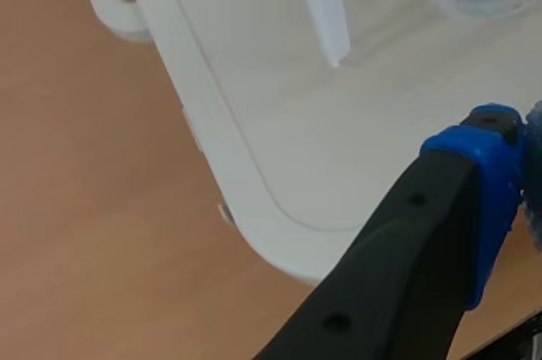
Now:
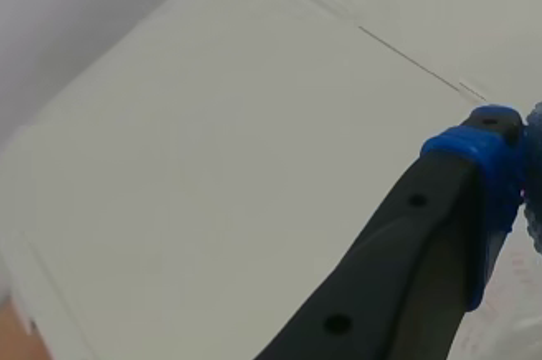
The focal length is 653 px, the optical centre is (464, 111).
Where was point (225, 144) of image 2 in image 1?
out of view
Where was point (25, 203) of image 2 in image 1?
out of view
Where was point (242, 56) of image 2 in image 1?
out of view
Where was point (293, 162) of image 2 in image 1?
out of view
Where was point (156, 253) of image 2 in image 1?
out of view
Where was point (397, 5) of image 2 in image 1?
out of view
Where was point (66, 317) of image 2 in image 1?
out of view
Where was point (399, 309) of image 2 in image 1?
on the gripper
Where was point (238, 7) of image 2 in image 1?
out of view
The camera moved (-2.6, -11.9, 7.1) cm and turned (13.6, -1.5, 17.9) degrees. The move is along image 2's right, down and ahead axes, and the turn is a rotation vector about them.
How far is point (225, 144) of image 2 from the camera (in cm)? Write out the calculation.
Same point in image 1: out of view, so can't triangulate
Depth by eye ≈ 42.1 cm
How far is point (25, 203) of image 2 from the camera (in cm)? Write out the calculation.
Same point in image 1: out of view, so can't triangulate
Depth by eye ≈ 44.1 cm
